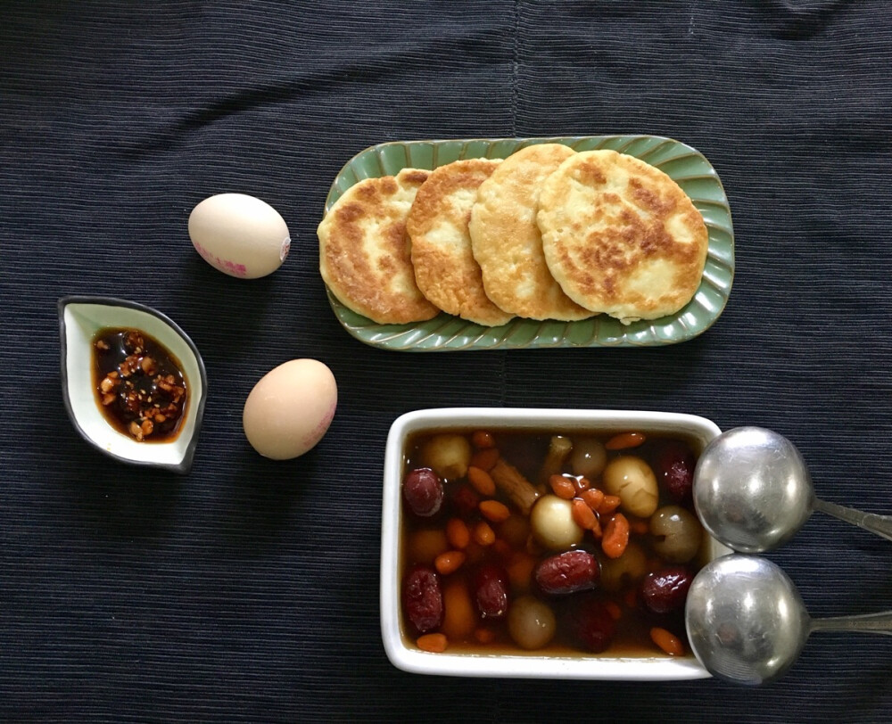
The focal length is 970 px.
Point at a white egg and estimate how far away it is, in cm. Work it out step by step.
Pixel: (239, 234)
Edges: (189, 215), (287, 255)
Size in the image = √((287 − 189)² + (255 − 215)²) = 106 px
Real size ≈ 5.6 cm
Depth = focal length × real size / size in the image = 970 × 5.6 / 106 = 51.2 cm
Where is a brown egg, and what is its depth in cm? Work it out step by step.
Pixel: (290, 408)
Edges: (257, 451), (325, 365)
Size in the image = √((325 − 257)² + (451 − 365)²) = 110 px
Real size ≈ 5.6 cm
Depth = focal length × real size / size in the image = 970 × 5.6 / 110 = 49.4 cm
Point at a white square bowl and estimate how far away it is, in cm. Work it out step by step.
Pixel: (519, 662)
Edges: (490, 675), (549, 410)
Size in the image = √((549 − 490)² + (675 − 410)²) = 271 px
Real size ≈ 12.9 cm
Depth = focal length × real size / size in the image = 970 × 12.9 / 271 = 46.2 cm
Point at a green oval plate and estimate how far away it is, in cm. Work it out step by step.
Pixel: (532, 328)
Edges: (329, 292), (732, 246)
Size in the image = √((732 − 329)² + (292 − 246)²) = 406 px
Real size ≈ 22.2 cm
Depth = focal length × real size / size in the image = 970 × 22.2 / 406 = 53.0 cm
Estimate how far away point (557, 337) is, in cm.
52.4
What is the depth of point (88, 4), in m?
0.572
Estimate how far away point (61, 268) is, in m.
0.549
